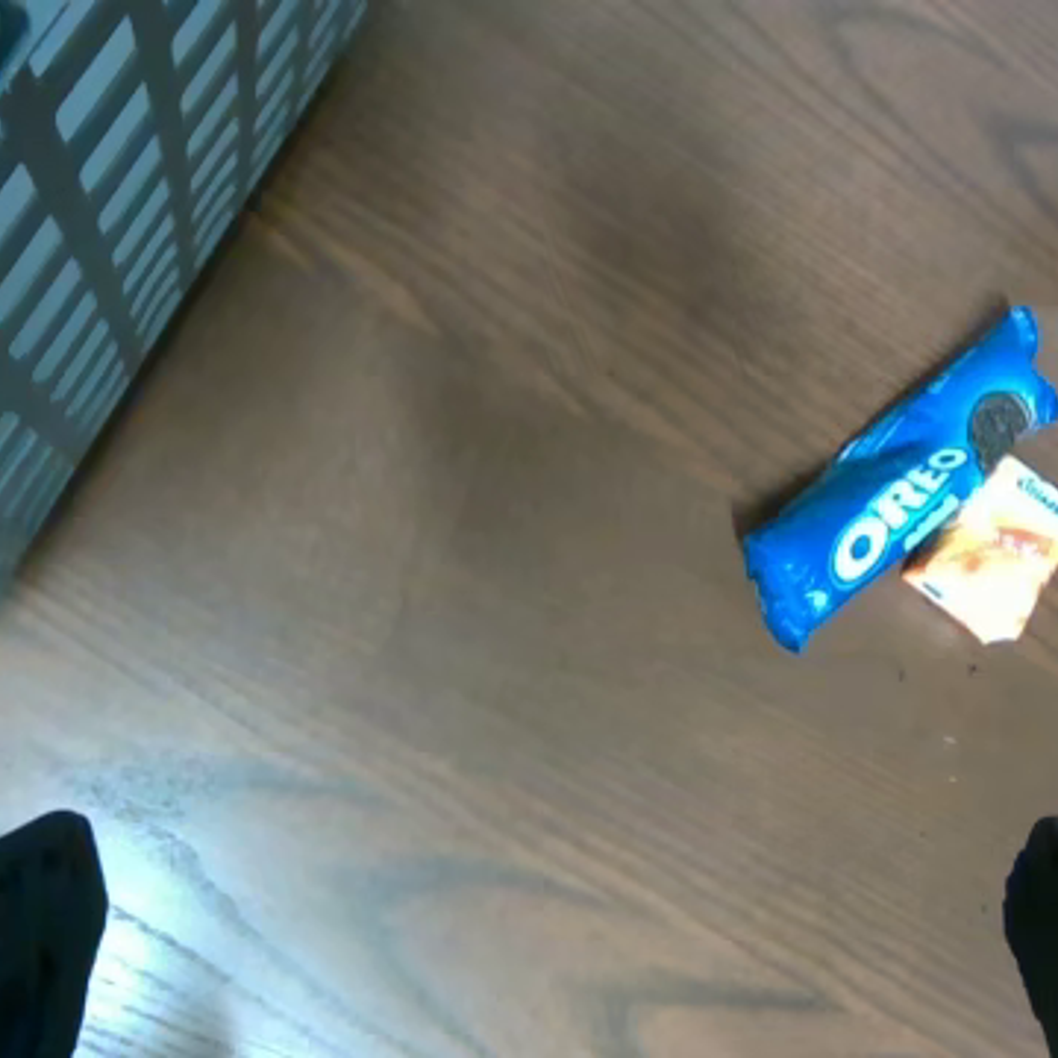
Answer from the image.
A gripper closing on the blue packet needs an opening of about 2 inches.
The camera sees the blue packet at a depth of 16 inches.
